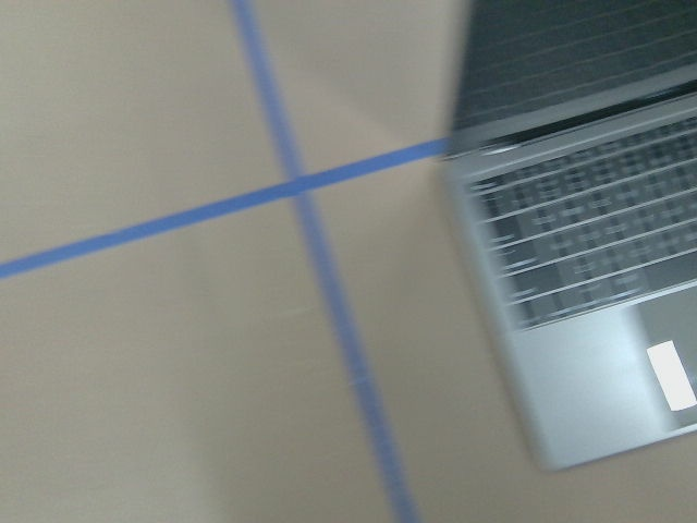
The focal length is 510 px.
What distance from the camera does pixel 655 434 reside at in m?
0.317

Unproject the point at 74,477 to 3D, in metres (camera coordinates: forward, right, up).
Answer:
(0.340, -0.185, -0.145)

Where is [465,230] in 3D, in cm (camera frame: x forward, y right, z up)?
(32.6, 7.6, 2.1)

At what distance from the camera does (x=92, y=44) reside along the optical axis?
1.103 ft

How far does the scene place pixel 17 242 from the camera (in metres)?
0.338

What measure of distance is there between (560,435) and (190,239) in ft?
0.887

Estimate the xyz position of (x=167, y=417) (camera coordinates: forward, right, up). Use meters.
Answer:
(0.337, -0.121, -0.103)

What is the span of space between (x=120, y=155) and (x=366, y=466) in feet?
0.859

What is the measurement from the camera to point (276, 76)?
1.097 ft

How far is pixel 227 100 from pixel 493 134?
0.176 metres

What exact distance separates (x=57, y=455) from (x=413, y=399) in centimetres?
24.3

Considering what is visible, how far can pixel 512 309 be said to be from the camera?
323mm

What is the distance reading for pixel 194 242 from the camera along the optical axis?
335 mm

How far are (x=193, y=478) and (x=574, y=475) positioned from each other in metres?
0.248

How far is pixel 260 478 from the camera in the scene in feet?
1.099

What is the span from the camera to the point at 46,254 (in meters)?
0.338

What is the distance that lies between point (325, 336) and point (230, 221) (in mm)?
98

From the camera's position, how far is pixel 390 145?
1.086 ft
